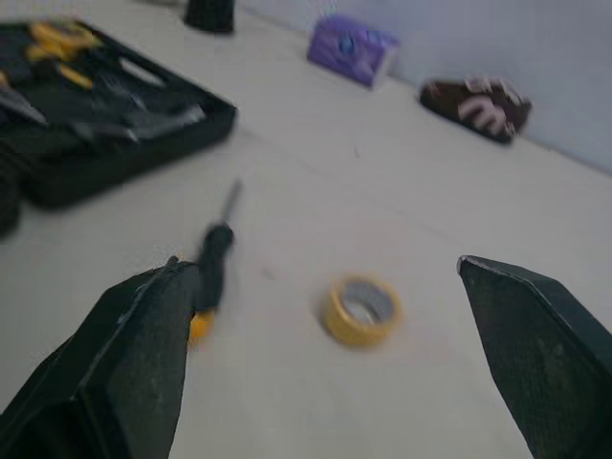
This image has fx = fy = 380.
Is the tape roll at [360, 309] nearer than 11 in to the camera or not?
Yes
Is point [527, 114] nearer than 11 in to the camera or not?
No
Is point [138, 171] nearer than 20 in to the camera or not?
Yes
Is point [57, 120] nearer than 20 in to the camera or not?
Yes
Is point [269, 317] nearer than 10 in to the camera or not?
Yes
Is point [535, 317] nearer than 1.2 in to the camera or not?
No
